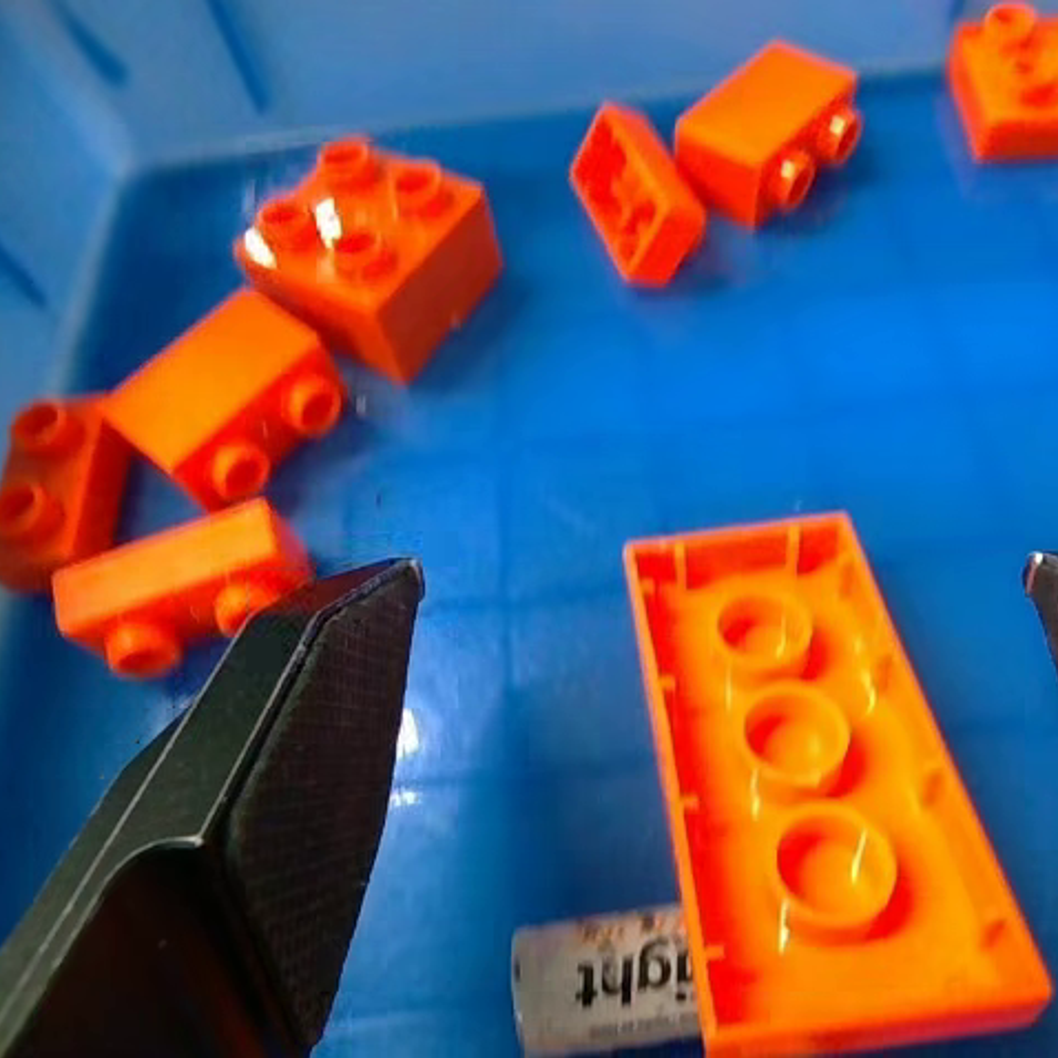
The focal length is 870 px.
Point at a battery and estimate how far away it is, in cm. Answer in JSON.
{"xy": [607, 988], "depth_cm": 9.6}
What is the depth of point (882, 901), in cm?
9.2
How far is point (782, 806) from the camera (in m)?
0.104
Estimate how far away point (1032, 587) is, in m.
0.101
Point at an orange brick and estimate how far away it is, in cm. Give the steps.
Pixel: (824, 786)
Endpoints: (670, 810), (952, 764)
Apparent size = √((952 - 670)² + (810 - 764)²) = 286 px
Real size ≈ 3.2 cm
Distance = focal length · real size / apparent size = 870 · 3.2 / 286 = 9.7 cm
